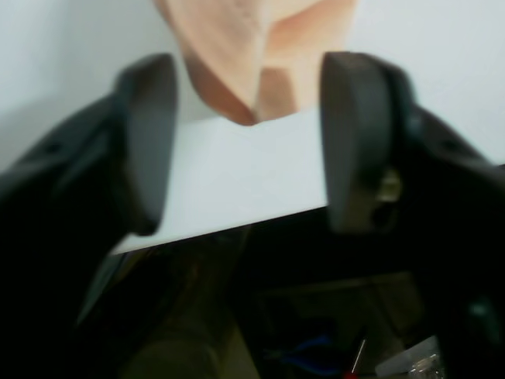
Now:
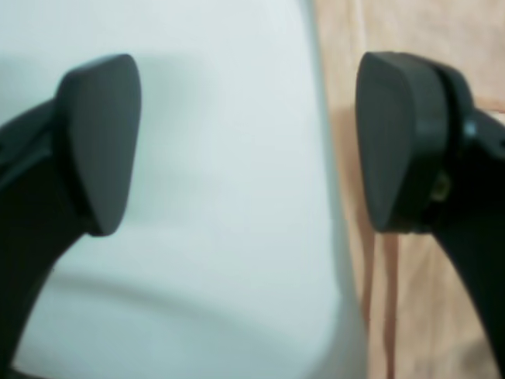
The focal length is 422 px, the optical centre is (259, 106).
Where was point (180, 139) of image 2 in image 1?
out of view
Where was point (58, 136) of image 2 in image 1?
on the gripper
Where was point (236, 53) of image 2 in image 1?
out of view
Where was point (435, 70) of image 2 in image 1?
on the gripper
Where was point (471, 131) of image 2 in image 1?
on the gripper
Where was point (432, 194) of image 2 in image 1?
on the gripper
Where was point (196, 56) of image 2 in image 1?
out of view
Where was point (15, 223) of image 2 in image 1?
on the gripper
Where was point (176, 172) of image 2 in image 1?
out of view
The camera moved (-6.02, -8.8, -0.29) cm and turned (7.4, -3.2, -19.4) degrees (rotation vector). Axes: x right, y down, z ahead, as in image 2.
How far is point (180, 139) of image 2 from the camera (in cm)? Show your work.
In image 1: out of view, so can't triangulate
Depth by eye ≈ 22.2 cm
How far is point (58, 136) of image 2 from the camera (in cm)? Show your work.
In image 1: it moves with the camera, so can't triangulate
Depth by eye ≈ 7.9 cm
